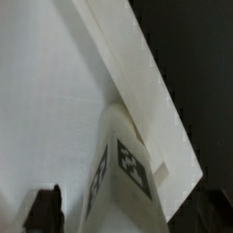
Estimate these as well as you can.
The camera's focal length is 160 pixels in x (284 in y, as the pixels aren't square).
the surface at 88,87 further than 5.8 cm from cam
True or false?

true

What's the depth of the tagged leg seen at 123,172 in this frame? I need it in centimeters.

Depth: 7.9 cm.

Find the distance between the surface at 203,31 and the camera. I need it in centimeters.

About 14.1 cm.

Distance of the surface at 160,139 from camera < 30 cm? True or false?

true

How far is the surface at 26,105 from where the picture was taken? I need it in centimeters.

Roughly 14.4 cm from the viewpoint.

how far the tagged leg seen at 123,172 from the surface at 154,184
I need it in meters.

Around 0.025 m.

